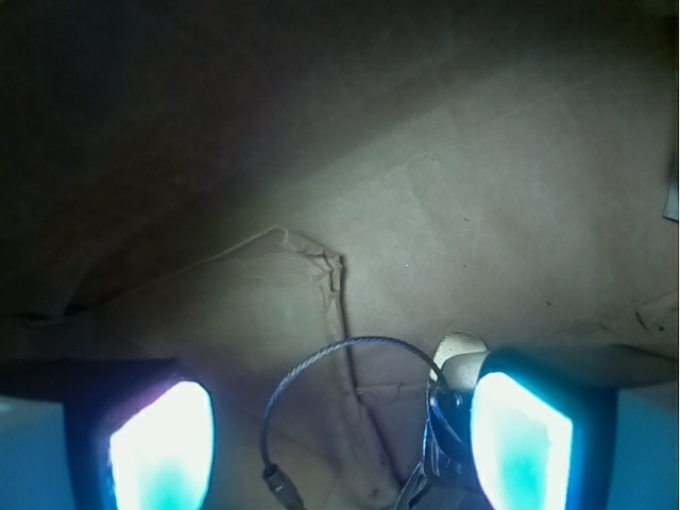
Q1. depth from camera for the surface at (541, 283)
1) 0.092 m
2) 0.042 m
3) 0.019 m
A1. 1) 0.092 m

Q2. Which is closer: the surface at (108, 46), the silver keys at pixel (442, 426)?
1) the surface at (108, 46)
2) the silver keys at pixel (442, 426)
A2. 1) the surface at (108, 46)

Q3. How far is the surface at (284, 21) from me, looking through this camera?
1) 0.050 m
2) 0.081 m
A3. 2) 0.081 m

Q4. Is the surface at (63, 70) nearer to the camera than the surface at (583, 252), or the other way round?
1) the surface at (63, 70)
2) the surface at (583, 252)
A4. 1) the surface at (63, 70)

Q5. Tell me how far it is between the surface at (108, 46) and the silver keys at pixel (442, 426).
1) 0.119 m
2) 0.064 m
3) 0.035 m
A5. 1) 0.119 m

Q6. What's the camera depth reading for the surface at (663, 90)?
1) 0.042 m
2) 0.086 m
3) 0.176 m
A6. 2) 0.086 m

